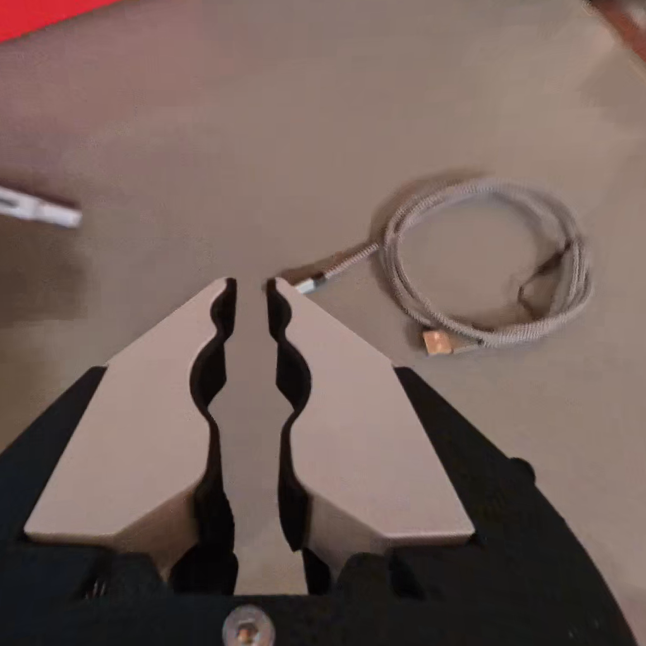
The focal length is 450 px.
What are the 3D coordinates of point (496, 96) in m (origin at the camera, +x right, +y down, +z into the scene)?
(0.107, -0.147, 0.315)

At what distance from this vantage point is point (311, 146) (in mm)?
281

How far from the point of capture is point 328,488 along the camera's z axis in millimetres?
72

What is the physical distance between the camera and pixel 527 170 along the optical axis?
302 mm

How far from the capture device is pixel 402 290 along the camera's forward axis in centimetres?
26.1

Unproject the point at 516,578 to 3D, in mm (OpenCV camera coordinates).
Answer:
(24, 33, 64)

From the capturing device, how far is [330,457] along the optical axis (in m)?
0.077

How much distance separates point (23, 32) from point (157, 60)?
0.292 ft

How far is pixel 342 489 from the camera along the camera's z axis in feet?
0.236

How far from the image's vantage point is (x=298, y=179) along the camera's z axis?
27.3cm

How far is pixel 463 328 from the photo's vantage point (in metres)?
0.251

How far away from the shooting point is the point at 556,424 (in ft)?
0.842

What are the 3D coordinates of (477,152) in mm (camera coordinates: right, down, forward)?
(91, -106, 300)
